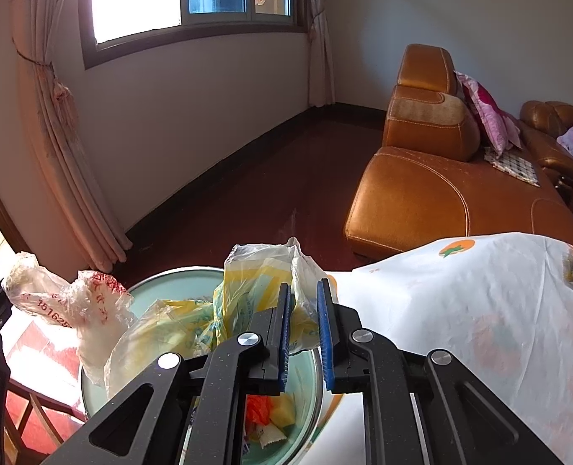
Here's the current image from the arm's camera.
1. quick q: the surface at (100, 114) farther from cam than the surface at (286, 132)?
no
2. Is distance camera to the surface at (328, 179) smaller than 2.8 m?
yes
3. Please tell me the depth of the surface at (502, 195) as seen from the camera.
0.67 m
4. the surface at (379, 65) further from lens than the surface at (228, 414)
yes
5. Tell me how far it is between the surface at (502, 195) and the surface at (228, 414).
1.01 m
